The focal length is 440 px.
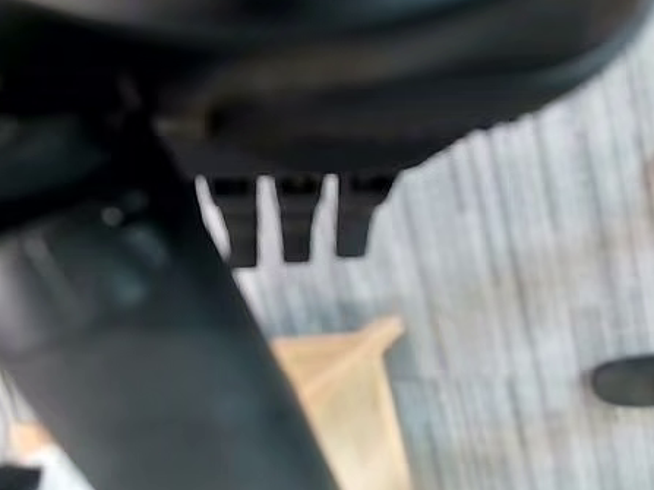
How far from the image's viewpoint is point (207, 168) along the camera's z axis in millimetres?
91

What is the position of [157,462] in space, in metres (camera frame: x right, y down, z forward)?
(-0.025, 0.032, 0.062)

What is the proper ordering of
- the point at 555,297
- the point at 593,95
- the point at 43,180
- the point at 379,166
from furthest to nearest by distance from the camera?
the point at 555,297
the point at 593,95
the point at 379,166
the point at 43,180

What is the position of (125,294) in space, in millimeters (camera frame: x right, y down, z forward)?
(-26, 6, 55)

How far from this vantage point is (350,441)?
511 millimetres

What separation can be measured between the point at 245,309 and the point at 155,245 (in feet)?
0.064

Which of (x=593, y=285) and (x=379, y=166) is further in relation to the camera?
(x=593, y=285)

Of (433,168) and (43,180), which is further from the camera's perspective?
(433,168)

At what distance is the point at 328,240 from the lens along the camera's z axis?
2.208 feet

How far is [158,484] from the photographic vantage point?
6.4 cm

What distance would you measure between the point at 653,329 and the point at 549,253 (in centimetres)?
13.3

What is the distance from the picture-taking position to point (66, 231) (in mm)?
52

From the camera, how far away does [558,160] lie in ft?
1.701

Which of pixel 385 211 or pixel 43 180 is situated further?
pixel 385 211

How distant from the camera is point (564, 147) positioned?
0.514 m

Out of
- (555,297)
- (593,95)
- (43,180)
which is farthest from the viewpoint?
(555,297)

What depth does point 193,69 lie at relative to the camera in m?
0.050

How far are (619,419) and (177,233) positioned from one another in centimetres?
64.5

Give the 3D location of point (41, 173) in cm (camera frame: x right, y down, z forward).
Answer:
(-3.6, -0.9, 5.3)

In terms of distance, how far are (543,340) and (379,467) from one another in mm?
261

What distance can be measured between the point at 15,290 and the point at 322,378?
45.9 cm

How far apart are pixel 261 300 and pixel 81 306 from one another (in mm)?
715

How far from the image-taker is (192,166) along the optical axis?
0.087m
